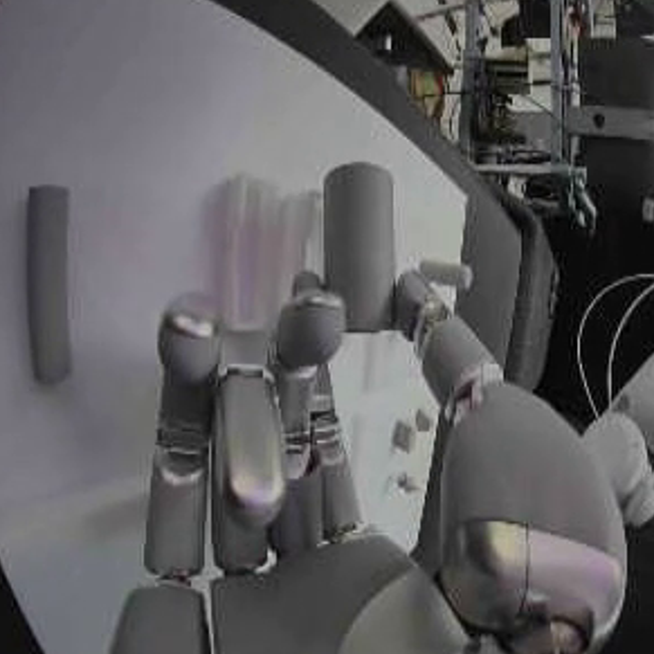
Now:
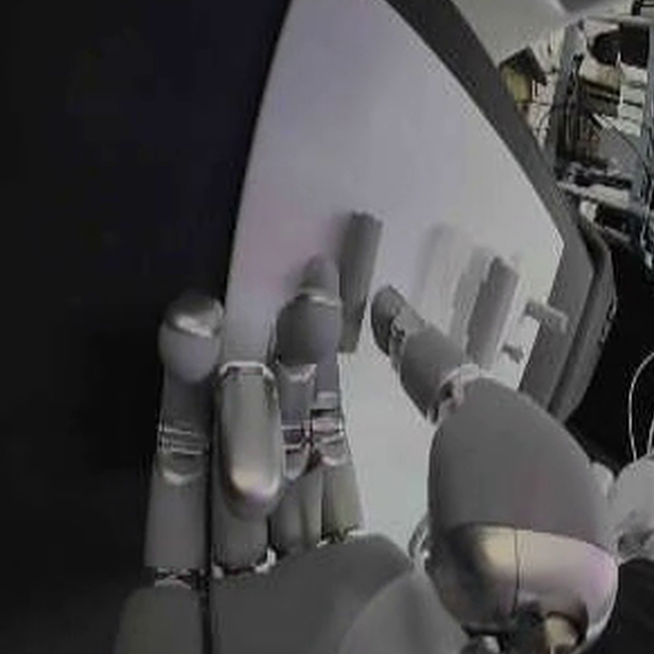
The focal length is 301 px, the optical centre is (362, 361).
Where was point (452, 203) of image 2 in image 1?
[256, 149]
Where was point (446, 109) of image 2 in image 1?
[226, 44]
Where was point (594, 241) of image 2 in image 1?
[519, 211]
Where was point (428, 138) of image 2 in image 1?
[199, 80]
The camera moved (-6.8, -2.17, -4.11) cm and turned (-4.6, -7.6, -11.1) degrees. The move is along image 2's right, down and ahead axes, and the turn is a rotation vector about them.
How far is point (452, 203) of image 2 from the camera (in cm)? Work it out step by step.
Match in image 1: (256, 149)
Lens distortion: too large to triangulate
Depth by eye ≈ 15.9 cm
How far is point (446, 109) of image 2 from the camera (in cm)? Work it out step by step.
Match in image 1: (226, 44)
Lens distortion: too large to triangulate
Depth by eye ≈ 13.3 cm
